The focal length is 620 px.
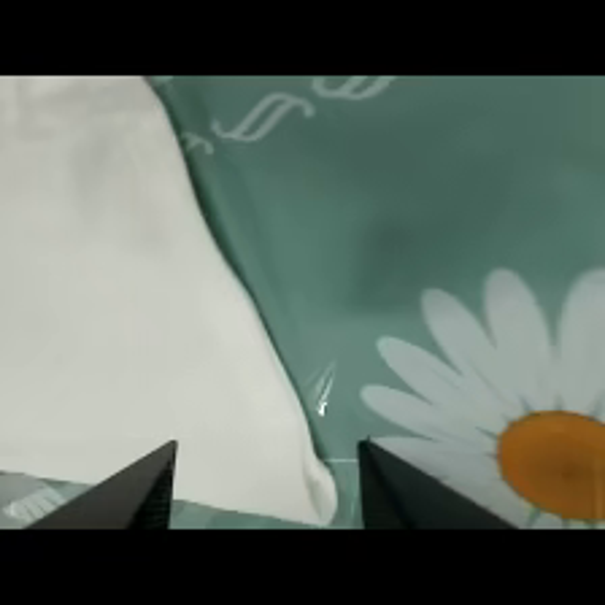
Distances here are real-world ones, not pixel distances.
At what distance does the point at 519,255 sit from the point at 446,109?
0.044m

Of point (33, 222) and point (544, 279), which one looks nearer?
point (544, 279)

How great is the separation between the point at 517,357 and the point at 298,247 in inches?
2.98

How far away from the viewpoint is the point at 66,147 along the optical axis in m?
0.228

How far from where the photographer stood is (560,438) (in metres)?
0.191

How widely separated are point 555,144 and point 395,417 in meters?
0.103

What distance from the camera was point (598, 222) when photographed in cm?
15.6

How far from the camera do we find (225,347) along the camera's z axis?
0.791ft

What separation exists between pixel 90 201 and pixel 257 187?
0.074 metres

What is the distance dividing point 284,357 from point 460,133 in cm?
10.1

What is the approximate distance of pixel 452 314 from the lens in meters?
0.189

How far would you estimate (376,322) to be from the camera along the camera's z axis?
202mm

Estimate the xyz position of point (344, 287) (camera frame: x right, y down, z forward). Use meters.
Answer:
(0.027, -0.016, 0.202)

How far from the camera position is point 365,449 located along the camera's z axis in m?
0.187

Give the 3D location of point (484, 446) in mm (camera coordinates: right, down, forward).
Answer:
(74, 37, 206)

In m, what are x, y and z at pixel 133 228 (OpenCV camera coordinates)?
(-0.048, -0.041, 0.232)

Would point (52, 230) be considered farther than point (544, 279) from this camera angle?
Yes

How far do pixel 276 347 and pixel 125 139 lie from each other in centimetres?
9.0

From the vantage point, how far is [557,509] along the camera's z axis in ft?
0.662

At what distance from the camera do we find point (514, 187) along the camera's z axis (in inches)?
6.35
